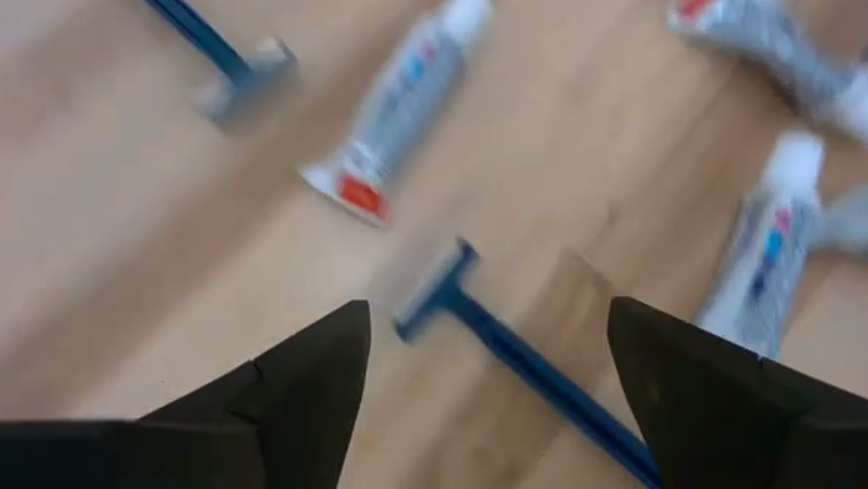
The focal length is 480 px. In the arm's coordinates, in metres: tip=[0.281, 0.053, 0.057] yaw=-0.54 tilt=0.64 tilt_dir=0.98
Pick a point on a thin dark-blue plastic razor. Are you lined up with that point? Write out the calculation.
Thin dark-blue plastic razor: pixel (516, 348)
Where the gripper would land if lowered vertically: (473, 333)
Offset right in the image ≈ 0.015 m
Offset up in the image ≈ -0.006 m
Image right, in the arm's axes = (cos(yaw), sin(yaw)) = (cos(-0.54), sin(-0.54)) = (0.858, -0.514)
Image up, in the arm's axes = (-sin(yaw), cos(yaw)) = (0.514, 0.858)
Move = offset right × image right + offset up × image up = 0.015 × (0.858, -0.514) + (-0.006) × (0.514, 0.858) = (0.010, -0.013) m
Goal = tip + move = (0.281, 0.053) + (0.010, -0.013) = (0.291, 0.040) m
Distance to move = √(0.010² + (-0.013)²) = 0.016 m
Lined up (within 0.02 m)? 0.016 < 0.02, so yes
